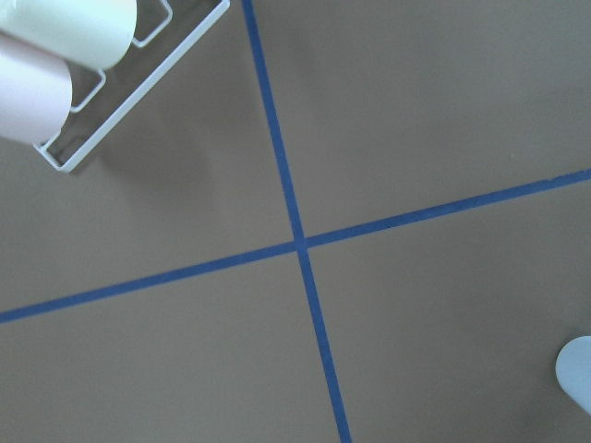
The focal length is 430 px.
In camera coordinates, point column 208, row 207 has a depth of 407 millimeters.
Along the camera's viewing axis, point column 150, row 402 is 402 millimeters out.
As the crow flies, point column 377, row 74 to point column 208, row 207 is 203 millimeters.
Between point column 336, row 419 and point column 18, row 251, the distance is 342 millimeters.
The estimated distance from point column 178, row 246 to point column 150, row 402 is 148 millimeters.
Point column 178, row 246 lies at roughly 407 millimeters from the camera.
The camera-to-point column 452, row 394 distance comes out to 388 millimeters.
